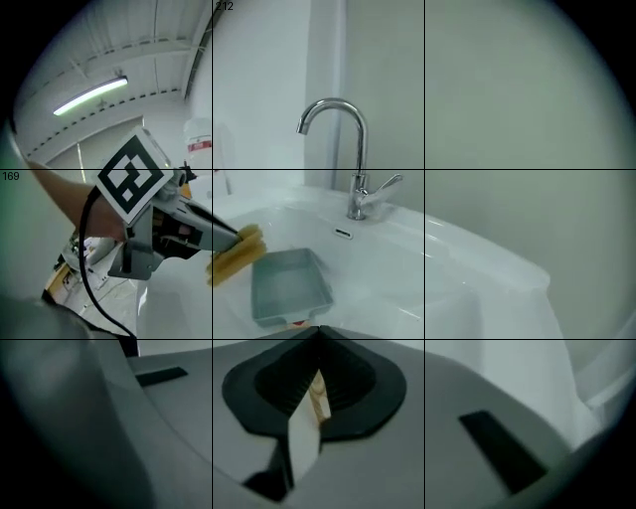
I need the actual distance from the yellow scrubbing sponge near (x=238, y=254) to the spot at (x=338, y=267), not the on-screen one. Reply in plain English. Looks like 25.5 cm.
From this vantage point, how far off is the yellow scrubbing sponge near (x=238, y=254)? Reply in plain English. Somewhere near 19.1 cm.
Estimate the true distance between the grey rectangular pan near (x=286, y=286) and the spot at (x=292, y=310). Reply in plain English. It's about 7.1 cm.
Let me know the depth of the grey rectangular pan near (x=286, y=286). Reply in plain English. Its depth is about 35.5 cm.
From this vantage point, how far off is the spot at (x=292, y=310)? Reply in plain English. That's 30.1 cm.
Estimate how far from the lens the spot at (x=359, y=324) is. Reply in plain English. 27.9 cm from the camera.
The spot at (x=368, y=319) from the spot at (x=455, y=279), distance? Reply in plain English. They're about 18.7 cm apart.
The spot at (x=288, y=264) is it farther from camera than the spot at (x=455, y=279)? yes
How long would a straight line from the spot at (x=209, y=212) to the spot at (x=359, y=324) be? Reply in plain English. About 33.0 cm apart.
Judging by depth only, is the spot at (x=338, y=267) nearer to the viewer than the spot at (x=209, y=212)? no
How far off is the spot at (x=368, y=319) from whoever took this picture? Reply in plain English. Its depth is about 28.8 cm.
